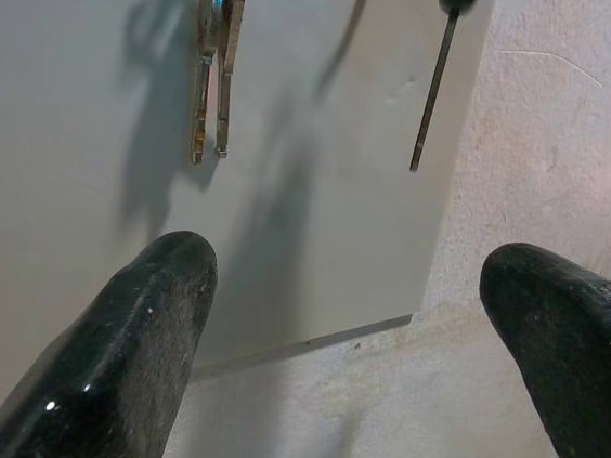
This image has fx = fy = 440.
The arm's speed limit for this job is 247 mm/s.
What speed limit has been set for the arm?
The arm's speed limit is 247 mm/s.
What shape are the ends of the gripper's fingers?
They are rounded, blunt tips.
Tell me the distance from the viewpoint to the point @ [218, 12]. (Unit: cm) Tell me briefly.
That's 11.2 centimeters.
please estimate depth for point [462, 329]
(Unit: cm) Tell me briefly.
I'd say 26.7 centimeters.
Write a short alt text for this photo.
Two dark gripper fingers reach over a pale panel with thin metal objects at the top of the view.
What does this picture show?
It shows a wrist-camera view of two dark gripper fingers above a smooth grey-white panel on a rougher pale surface, with slim metal pieces at the top and soft shadows across the panel.
